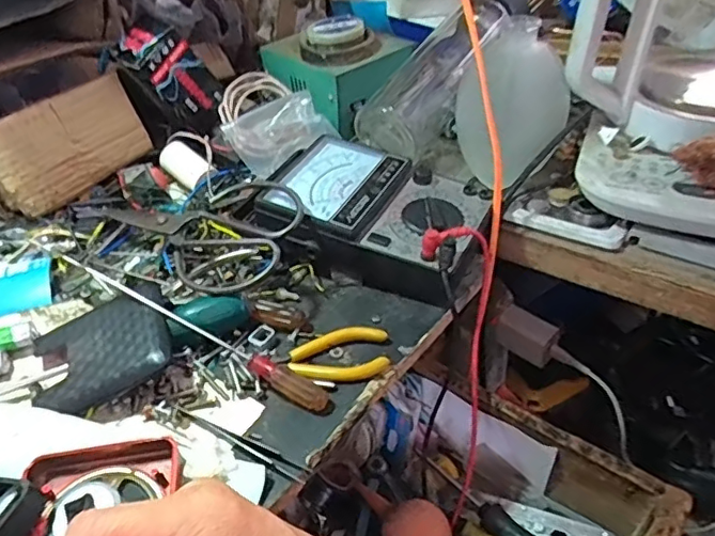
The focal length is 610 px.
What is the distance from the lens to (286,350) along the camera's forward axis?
424 millimetres

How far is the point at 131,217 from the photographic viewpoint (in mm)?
490

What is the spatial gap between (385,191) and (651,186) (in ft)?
0.633

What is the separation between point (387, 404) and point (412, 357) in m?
0.112

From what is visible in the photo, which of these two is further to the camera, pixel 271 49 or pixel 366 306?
pixel 271 49

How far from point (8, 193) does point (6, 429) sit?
0.733 feet

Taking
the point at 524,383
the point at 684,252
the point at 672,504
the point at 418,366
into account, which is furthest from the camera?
the point at 524,383

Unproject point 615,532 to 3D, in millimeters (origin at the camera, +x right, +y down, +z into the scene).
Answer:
(193, 199, 470)

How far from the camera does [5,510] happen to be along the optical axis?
11.39 inches

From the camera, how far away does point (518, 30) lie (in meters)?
0.478

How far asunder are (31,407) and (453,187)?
0.348 meters

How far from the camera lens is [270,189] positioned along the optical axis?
1.539ft

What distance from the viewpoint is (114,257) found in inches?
19.87

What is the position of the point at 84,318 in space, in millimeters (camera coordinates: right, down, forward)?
(-200, 37, 434)

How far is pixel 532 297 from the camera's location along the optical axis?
2.589 feet

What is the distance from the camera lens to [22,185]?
1.657 feet

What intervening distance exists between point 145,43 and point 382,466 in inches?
16.71

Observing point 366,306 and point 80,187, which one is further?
point 80,187

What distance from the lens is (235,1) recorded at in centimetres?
67.1

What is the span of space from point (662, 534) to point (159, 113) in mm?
547

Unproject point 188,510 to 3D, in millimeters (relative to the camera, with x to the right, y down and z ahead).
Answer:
(-65, 94, 230)

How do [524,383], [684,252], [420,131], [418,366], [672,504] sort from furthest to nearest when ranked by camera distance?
[524,383], [420,131], [418,366], [684,252], [672,504]
